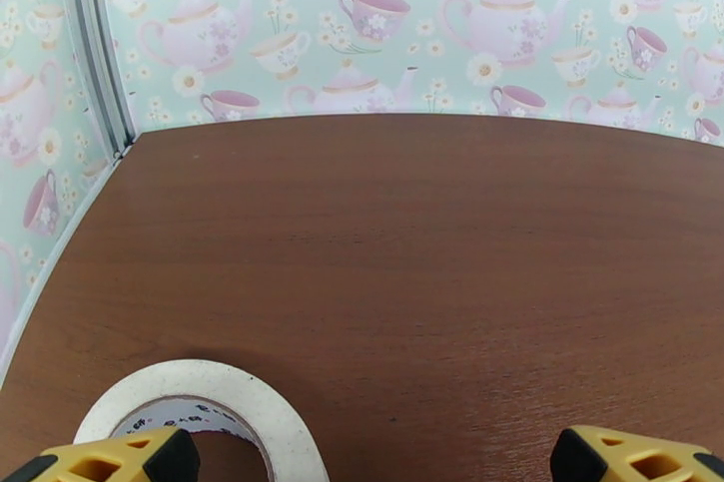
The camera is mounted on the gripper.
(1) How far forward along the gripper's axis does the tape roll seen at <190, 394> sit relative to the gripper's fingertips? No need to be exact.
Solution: 2 inches
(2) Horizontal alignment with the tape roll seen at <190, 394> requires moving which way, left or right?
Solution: Left
